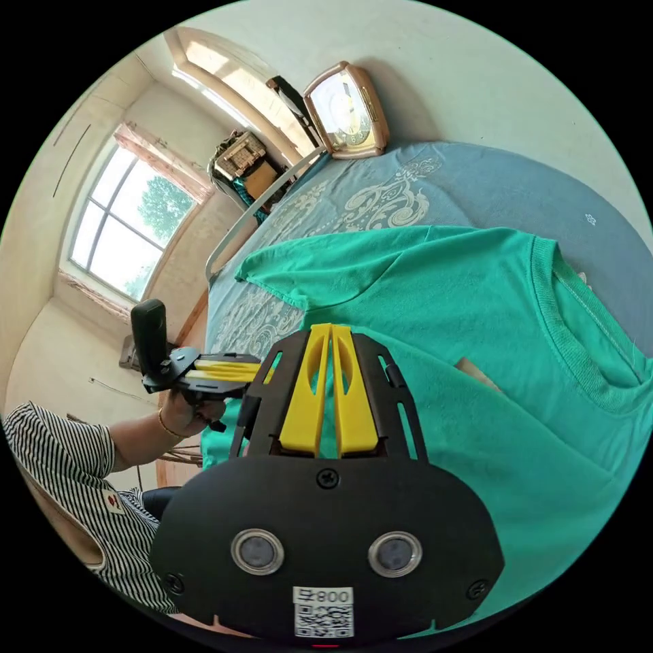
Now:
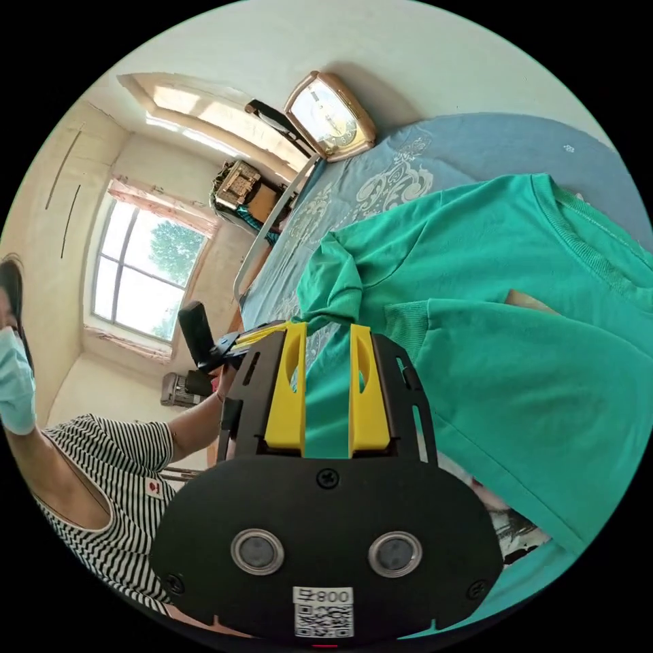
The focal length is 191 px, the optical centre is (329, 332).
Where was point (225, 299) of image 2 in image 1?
[201, 269]
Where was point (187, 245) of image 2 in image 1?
[178, 204]
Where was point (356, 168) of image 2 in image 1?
[357, 172]
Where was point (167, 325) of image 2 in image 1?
[140, 282]
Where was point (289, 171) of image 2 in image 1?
[295, 155]
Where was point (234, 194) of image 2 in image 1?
[234, 165]
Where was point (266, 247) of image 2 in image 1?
[251, 227]
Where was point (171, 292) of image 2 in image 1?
[149, 250]
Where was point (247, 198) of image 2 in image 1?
[246, 172]
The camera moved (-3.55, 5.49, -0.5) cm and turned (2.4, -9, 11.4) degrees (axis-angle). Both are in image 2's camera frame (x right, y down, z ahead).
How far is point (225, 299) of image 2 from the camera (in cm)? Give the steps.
Match in image 1: (201, 269)
Lens distortion: too large to triangulate
Depth by eye ≈ 379.1 cm
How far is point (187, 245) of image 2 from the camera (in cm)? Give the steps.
Match in image 1: (178, 204)
Lens distortion: too large to triangulate
Depth by eye ≈ 291.2 cm
